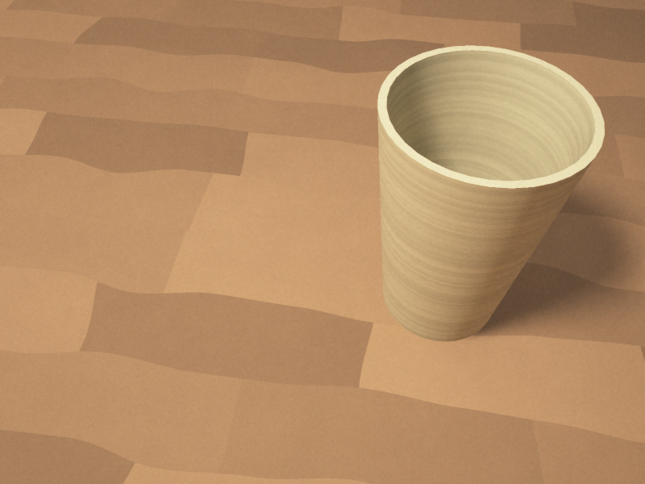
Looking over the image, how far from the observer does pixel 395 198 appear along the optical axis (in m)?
0.21

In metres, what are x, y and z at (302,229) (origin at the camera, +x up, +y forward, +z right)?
(0.006, 0.306, -0.010)

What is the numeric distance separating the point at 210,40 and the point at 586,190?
0.868ft

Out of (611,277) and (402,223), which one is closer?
(402,223)

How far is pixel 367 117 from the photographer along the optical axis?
1.191ft

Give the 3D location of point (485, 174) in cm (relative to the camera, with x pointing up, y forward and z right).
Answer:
(2.9, 25.4, 7.0)

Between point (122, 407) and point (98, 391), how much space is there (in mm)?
14

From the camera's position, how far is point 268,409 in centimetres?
24.4

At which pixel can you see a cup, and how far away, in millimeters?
[460, 217], 189 millimeters

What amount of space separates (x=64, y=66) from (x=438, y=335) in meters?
0.30

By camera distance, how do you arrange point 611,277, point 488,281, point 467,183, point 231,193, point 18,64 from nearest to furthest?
point 467,183
point 488,281
point 611,277
point 231,193
point 18,64

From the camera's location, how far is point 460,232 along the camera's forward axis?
196mm

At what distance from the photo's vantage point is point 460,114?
0.24 metres

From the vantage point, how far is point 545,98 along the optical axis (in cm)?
21.8

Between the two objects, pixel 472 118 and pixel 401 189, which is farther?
pixel 472 118

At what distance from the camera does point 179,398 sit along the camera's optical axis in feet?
0.81

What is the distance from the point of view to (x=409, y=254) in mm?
222

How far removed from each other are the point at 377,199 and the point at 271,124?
86 millimetres
